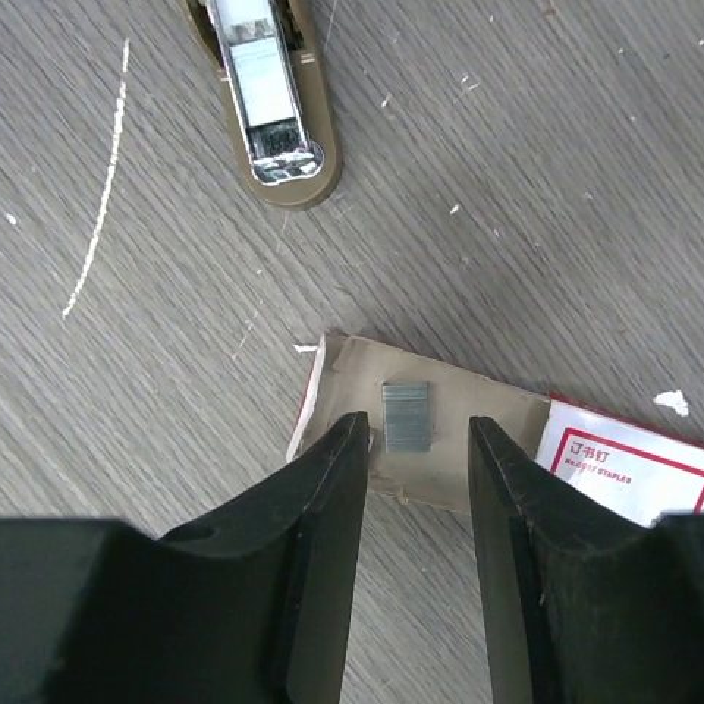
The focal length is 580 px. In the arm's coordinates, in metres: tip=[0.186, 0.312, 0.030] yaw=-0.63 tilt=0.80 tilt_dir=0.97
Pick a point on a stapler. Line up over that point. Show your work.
Stapler: pixel (261, 43)
Spot straight below the gripper: (418, 418)
Offset right in the image: about -0.037 m
Offset up in the image: about 0.095 m
Image right, in the arm's axes = (cos(yaw), sin(yaw)) = (cos(-0.63), sin(-0.63)) = (0.808, -0.589)
Image up, in the arm's axes = (-sin(yaw), cos(yaw)) = (0.589, 0.808)
Move = offset right * image right + offset up * image up = -0.037 * (0.808, -0.589) + 0.095 * (0.589, 0.808) = (0.026, 0.099) m
Target = tip + move = (0.186, 0.312) + (0.026, 0.099) = (0.212, 0.411) m
Distance to move = sqrt(0.026^2 + 0.099^2) = 0.102 m
Lined up already (within 0.02 m)? 0.102 >= 0.02, so no
